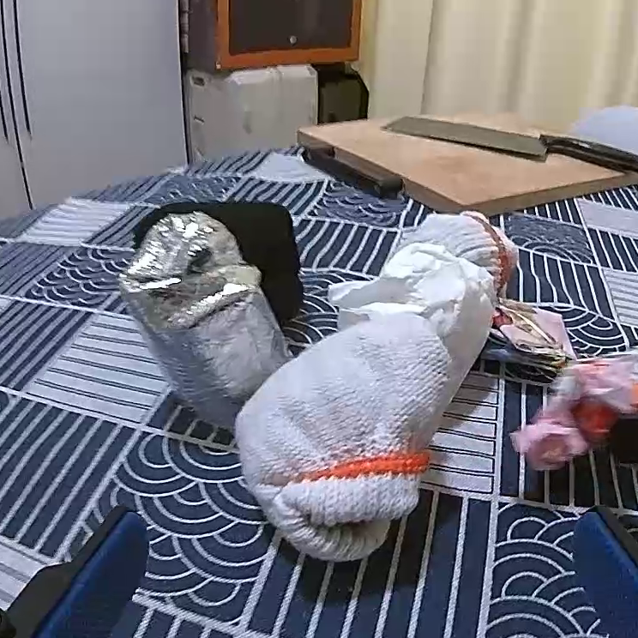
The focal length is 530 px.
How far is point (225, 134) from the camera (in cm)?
129.6
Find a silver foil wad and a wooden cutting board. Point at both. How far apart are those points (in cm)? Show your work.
Silver foil wad: pixel (199, 306), depth ~ 17.8 cm
Wooden cutting board: pixel (442, 175), depth ~ 43.3 cm
Difference in the image plane ~ 19.4 cm
Depth difference = 43.3 - 17.8 = 25.5 cm
Total distance = sqrt(difference in the image plane**2 + depth difference**2) = sqrt(19.4**2 + 25.5**2) = 32.0 cm
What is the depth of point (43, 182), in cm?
121.1
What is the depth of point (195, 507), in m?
0.185
